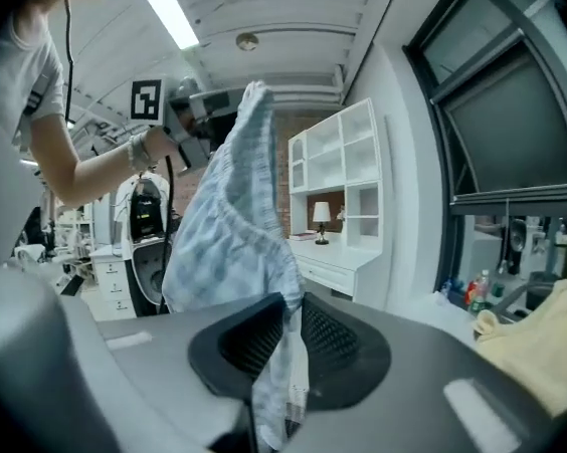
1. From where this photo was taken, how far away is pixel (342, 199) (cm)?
144.4 centimetres.
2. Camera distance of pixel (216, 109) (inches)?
6.2 inches.
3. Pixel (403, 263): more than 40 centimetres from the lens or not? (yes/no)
Yes.
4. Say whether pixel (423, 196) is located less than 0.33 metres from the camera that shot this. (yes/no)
No.
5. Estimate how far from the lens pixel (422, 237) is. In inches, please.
30.0 inches.
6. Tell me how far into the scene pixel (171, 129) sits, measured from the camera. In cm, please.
15.1 centimetres.
